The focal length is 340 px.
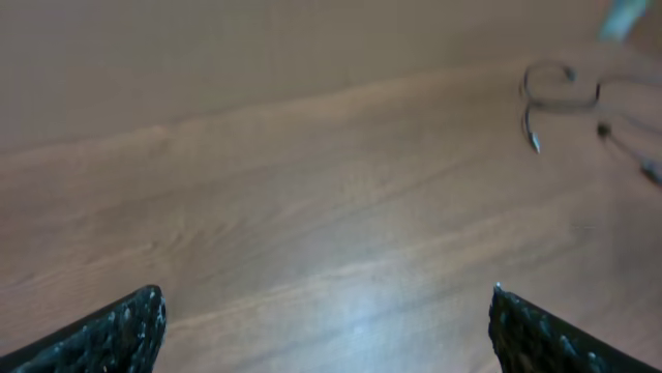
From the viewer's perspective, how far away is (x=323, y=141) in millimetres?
604

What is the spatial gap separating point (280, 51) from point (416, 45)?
0.284 meters

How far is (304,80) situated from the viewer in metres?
0.663

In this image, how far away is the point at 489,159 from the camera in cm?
59.1

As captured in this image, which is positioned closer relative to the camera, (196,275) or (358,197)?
(196,275)

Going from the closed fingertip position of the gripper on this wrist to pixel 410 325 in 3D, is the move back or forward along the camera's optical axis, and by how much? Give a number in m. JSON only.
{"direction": "forward", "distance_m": 0.319}

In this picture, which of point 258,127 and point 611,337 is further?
point 258,127

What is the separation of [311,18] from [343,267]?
41.8 cm

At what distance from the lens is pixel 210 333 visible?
1.319ft

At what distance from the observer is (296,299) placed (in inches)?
16.92

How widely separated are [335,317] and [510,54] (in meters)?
0.744

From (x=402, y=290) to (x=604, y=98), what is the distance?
64.4cm

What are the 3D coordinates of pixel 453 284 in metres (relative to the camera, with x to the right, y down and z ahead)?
(0.163, 0.130, 0.449)

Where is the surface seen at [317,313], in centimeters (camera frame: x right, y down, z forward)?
(-1.9, 15.8, 42.1)

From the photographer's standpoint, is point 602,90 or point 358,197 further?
point 602,90

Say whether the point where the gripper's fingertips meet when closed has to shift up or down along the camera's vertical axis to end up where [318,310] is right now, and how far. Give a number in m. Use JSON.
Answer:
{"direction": "down", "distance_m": 0.122}

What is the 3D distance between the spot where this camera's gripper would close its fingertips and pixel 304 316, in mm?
348

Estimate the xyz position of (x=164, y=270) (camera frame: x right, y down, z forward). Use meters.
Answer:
(-0.224, 0.112, 0.448)

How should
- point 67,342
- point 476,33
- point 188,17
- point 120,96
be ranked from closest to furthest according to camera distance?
point 67,342 → point 188,17 → point 120,96 → point 476,33

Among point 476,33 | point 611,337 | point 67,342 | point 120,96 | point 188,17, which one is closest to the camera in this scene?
point 67,342

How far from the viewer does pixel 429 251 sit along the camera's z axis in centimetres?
47.8

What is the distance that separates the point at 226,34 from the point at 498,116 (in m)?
0.525

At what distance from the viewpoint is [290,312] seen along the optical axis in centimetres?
42.0

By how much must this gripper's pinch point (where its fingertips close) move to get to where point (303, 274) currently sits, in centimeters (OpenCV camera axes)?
(-3.7, 8.3, 35.6)

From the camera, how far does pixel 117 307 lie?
7.5 centimetres

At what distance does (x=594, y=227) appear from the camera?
0.510 metres

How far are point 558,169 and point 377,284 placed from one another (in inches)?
15.51
